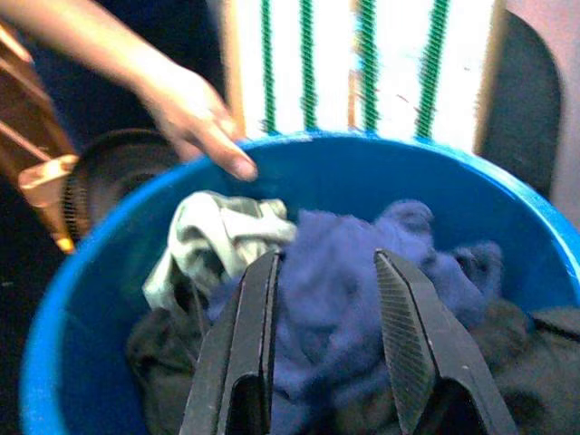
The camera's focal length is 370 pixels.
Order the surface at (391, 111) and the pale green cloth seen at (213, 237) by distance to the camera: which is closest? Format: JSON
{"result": "pale green cloth seen at (213, 237)"}
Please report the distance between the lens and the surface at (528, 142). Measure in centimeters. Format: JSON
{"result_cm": 37.8}
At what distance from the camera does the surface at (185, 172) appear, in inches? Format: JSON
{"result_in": 11.4}
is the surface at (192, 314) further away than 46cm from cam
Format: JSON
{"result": false}
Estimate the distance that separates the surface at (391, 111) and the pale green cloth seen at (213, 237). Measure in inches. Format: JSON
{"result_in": 7.8}
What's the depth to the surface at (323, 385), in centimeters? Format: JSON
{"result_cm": 15.7}
